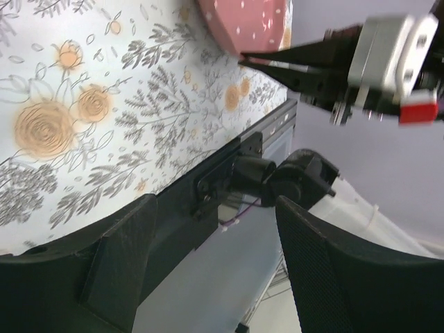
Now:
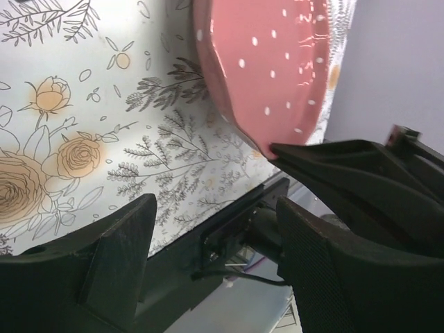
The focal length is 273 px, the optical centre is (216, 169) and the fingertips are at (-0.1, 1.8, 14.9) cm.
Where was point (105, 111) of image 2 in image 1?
[108, 68]
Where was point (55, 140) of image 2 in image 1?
[76, 91]
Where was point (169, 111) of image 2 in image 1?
[154, 69]
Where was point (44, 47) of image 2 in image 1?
[60, 17]
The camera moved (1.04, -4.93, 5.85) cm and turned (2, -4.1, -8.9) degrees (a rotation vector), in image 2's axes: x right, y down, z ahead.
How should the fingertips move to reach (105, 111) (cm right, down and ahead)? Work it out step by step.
Match in image 1: (108, 68)
Lens distortion: small
With the camera's turn undone = (108, 68) rotated by (-2, 4.1, 8.9) degrees = (147, 67)
Shift in y = 67 - 111 = -44 px
Pixels from centre = 67 - 169 = -102 px
Depth = (focal length · move down - pixels from centre · move ahead) / shift = (273 · (-4.93) - (-102) · 5.85) / (-44) = (-1345.89 - (-596.7)) / (-44) = -749.19 / (-44) = 17.0 cm
Right of the camera = (x - centre x) · depth / focal length = (105 - 216) · 17.0 / 273 = -6.9 cm
Down from the camera = (y - centre y) · depth / focal length = (111 - 169) · 17.0 / 273 = -3.6 cm
From the fingertips = (right, down, depth) - fingertips = (-6.9, -3.6, 17.0) - (-0.1, 1.8, 14.9) = (-6.8, -5.4, 2.1) cm
Between the fingers? no
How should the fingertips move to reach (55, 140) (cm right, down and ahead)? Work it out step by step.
Match in image 1: (76, 91)
Lens distortion: small
With the camera's turn undone = (76, 91) rotated by (-2, 4.1, 8.9) degrees = (113, 85)
Shift in x = 113 - 55 = 58 px
Pixels from centre = 113 - 216 = -103 px
Depth = (focal length · move right - pixels from centre · move ahead) / shift = (273 · 1.04 - (-103) · 5.85) / 58 = (283.92 - (-602.55)) / 58 = 886.47 / 58 = 15.3 cm
Right of the camera = (x - centre x) · depth / focal length = (55 - 216) · 15.3 / 273 = -9.0 cm
Down from the camera = (y - centre y) · depth / focal length = (140 - 169) · 15.3 / 273 = -1.6 cm
From the fingertips = (right, down, depth) - fingertips = (-9.0, -1.6, 15.3) - (-0.1, 1.8, 14.9) = (-8.9, -3.4, 0.4) cm
Between the fingers? no
